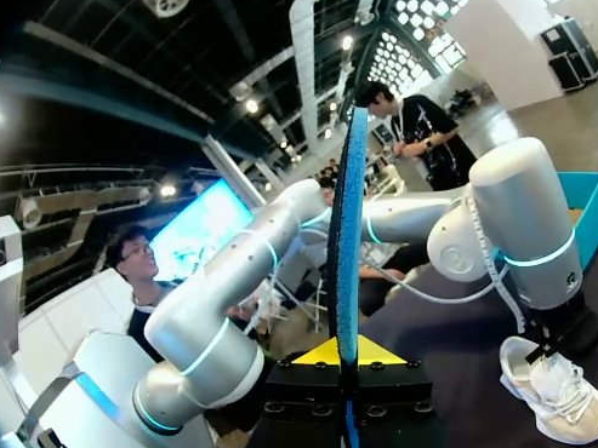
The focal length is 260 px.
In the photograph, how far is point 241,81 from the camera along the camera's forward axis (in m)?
5.174

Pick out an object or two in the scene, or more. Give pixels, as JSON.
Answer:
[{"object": "insole", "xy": [347, 212]}]

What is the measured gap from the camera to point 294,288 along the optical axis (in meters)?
2.763

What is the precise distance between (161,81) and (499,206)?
541.5 centimetres

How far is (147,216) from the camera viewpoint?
6077 mm

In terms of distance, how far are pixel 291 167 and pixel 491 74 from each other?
5974 millimetres

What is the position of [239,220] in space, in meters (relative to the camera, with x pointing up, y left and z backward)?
(0.027, 0.458, -1.927)

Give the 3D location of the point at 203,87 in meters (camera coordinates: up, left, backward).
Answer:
(3.056, 2.301, -4.920)

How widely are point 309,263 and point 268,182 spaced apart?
4.798 meters

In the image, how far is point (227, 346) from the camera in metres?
0.327

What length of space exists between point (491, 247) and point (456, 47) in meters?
6.813

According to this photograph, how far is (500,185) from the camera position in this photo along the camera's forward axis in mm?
176

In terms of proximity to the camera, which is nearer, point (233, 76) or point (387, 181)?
point (387, 181)

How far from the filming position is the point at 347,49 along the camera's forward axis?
588.8 centimetres

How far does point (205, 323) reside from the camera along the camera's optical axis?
0.333 metres

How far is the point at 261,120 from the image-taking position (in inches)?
290.35

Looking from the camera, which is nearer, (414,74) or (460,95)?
(460,95)

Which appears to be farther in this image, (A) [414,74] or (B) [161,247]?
(A) [414,74]
